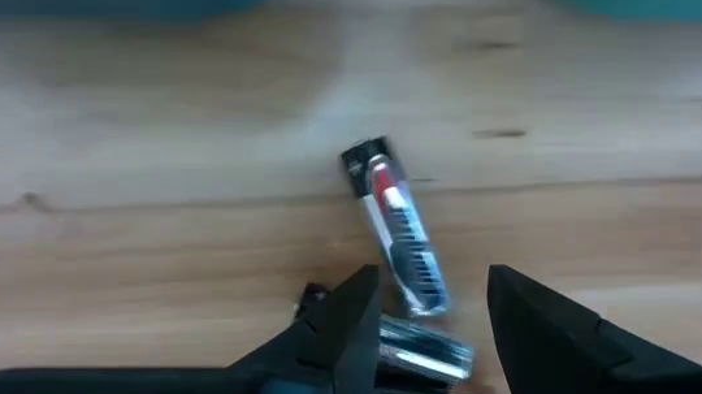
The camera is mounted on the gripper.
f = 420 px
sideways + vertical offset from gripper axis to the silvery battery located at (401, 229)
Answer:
left 0.3 inches; up 0.5 inches
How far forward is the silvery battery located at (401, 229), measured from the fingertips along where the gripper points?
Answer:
0.3 inches
